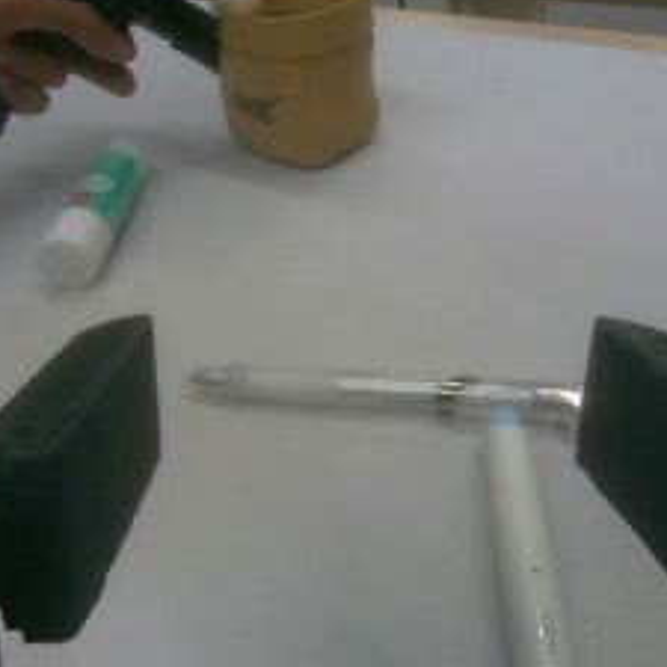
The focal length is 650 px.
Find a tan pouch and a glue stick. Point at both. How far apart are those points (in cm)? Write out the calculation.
Tan pouch: pixel (294, 48), depth ≈ 30.2 cm
Glue stick: pixel (81, 232), depth ≈ 26.8 cm
Gap in the image plane ≈ 12.6 cm
Depth gap = 30.2 − 26.8 = 3.4 cm
Straight-line distance = √(gap in the image plane² + depth gap²) = √(12.6² + 3.4²) = 13.1 cm
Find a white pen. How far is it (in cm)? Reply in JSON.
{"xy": [460, 395], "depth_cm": 20.4}
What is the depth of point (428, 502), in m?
0.18
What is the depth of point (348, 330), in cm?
23.7
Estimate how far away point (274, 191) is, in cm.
32.4
